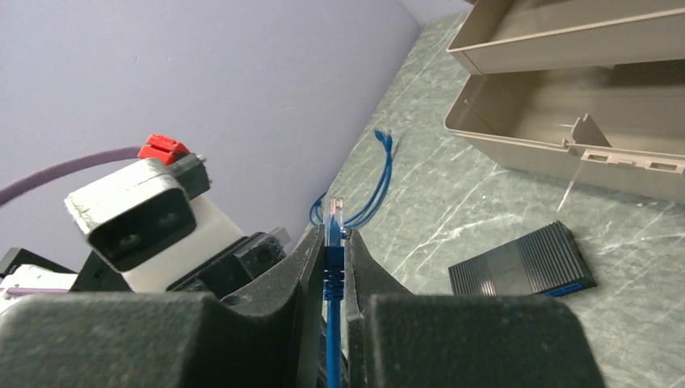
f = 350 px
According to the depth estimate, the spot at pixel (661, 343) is 28 cm from the camera.
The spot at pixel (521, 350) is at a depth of 3 cm.
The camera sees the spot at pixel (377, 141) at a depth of 76 cm.
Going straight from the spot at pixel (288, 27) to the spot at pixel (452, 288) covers 60 cm.
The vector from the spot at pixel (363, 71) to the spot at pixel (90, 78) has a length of 54 cm.
